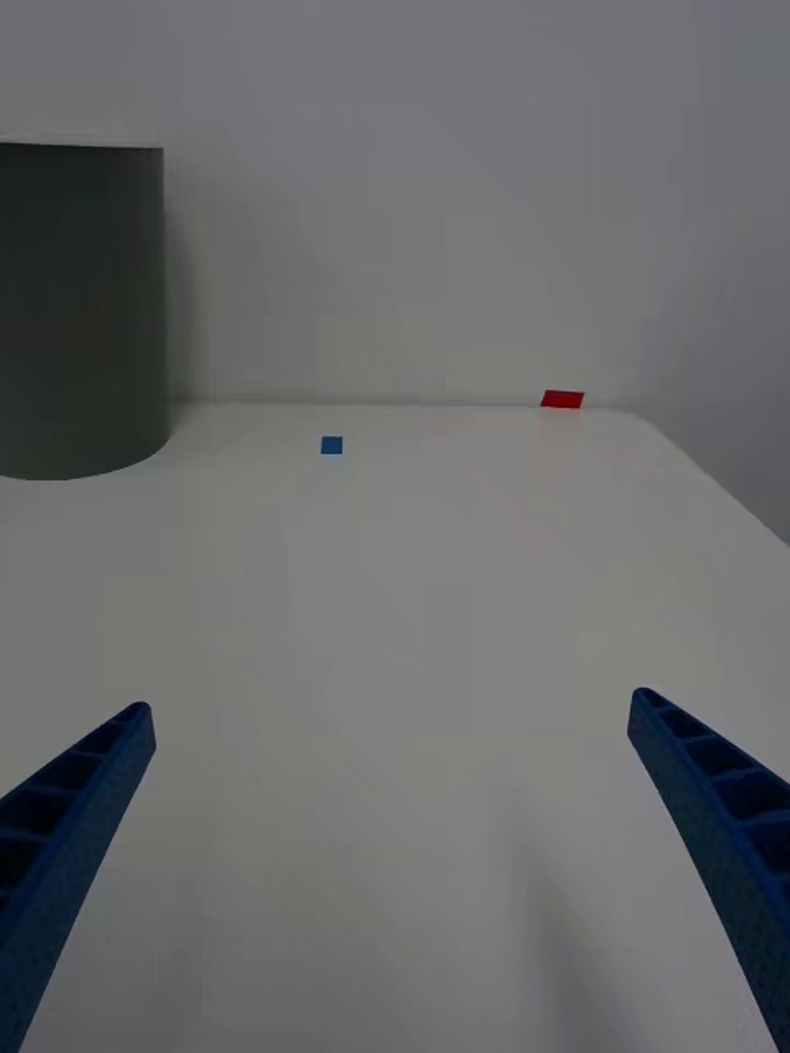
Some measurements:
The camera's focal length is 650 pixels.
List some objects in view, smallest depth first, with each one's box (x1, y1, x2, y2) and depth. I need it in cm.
dark gray cylinder: [0, 143, 168, 479], 45.4 cm
blue square: [321, 436, 342, 454], 58.0 cm
red square: [541, 390, 584, 410], 69.6 cm

